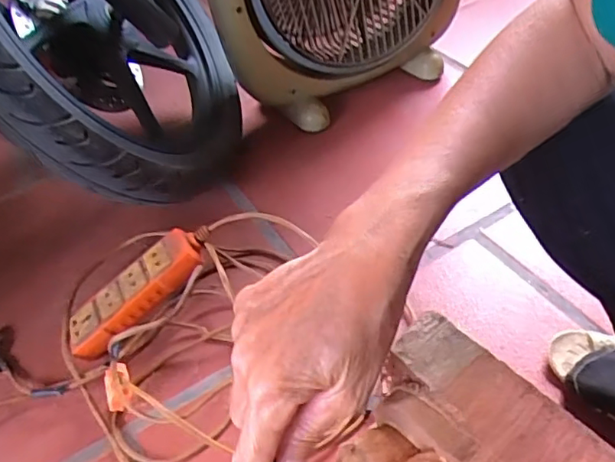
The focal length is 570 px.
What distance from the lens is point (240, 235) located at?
0.794 meters

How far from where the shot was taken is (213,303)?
738 millimetres

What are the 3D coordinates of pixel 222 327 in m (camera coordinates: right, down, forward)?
(-0.104, 0.119, 0.710)

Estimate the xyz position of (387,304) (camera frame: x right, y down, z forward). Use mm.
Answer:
(38, 35, 272)

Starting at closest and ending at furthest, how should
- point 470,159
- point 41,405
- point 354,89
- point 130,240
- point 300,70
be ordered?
1. point 470,159
2. point 41,405
3. point 130,240
4. point 300,70
5. point 354,89

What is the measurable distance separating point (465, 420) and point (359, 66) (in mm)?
767

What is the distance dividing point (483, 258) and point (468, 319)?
9.0cm

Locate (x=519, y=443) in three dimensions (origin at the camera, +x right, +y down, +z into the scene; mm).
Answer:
(112, 113, 305)

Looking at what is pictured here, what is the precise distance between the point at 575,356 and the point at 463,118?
0.441 m

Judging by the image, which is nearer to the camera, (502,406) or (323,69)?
(502,406)

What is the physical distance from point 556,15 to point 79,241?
703 mm

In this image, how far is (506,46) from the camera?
335 mm

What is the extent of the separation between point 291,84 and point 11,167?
466 millimetres

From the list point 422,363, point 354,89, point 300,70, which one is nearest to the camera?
point 422,363

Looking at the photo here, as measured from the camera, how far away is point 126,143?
670mm

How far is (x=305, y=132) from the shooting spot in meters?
0.983

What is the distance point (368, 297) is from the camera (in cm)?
27.0

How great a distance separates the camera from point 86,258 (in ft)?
2.655

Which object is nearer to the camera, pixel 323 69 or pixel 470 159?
pixel 470 159

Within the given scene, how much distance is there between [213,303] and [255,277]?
64 mm

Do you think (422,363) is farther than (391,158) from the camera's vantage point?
No

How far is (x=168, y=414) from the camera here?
1.814 feet

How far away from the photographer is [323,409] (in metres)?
0.279
